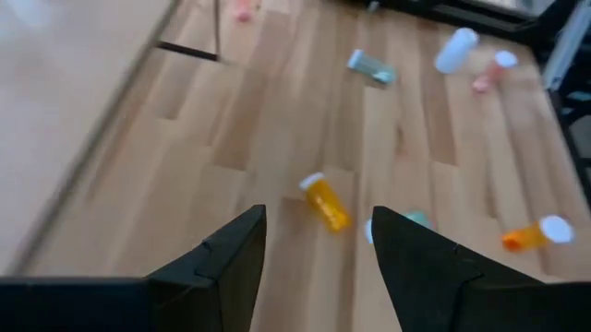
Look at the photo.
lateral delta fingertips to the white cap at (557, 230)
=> 249 millimeters to the right
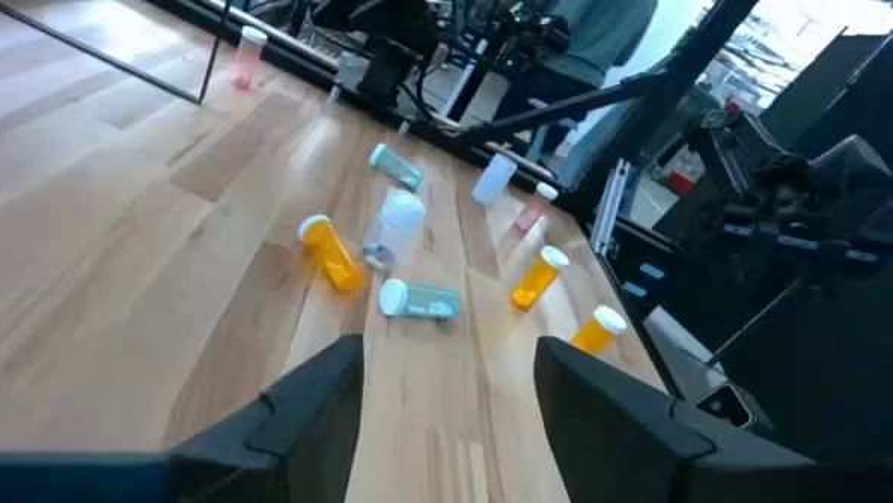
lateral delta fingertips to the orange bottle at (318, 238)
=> 84 millimeters to the left
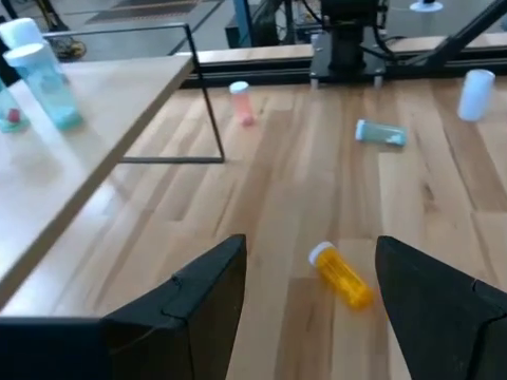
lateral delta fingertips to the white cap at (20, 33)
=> 261 millimeters to the left
